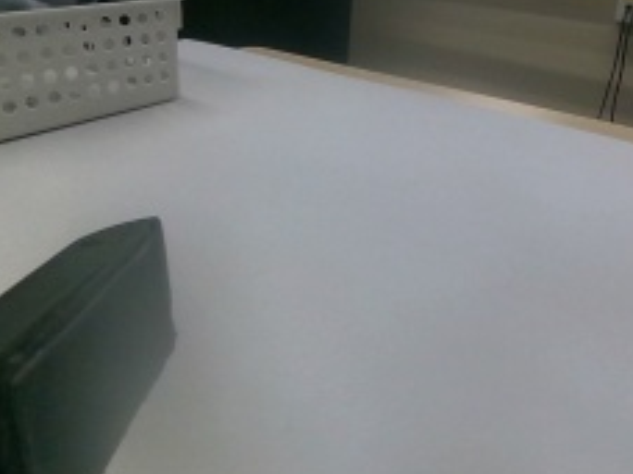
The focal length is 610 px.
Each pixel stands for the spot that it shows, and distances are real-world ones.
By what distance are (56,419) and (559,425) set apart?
174 millimetres

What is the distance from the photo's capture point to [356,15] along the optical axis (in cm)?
172.9

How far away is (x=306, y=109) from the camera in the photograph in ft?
1.614

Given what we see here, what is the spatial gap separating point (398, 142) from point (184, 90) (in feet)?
0.709

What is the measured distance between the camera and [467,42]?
1547 millimetres

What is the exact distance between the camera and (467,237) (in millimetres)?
305

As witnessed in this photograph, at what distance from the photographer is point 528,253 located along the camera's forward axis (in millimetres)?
288

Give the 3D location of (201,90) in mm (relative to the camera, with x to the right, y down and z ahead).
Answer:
(-99, -130, 540)

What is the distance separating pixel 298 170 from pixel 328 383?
0.625ft

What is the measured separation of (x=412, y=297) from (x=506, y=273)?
0.050 m

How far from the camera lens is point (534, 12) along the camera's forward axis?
1.403m

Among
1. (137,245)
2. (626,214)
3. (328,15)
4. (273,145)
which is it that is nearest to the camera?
(137,245)

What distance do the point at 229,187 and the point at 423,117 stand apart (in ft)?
0.606

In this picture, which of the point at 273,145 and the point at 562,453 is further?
the point at 273,145

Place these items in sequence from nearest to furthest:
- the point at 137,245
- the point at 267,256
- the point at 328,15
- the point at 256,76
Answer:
the point at 137,245 → the point at 267,256 → the point at 256,76 → the point at 328,15

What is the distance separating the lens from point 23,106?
430 millimetres

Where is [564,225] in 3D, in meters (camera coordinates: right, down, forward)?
(0.135, -0.006, 0.313)

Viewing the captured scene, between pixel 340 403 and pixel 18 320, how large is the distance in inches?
6.20

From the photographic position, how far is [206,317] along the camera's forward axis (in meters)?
0.257

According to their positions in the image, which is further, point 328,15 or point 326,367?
point 328,15

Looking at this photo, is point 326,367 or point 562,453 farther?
point 326,367

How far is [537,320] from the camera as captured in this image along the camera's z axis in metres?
0.244

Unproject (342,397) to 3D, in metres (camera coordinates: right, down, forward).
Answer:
(0.010, 0.056, 0.214)
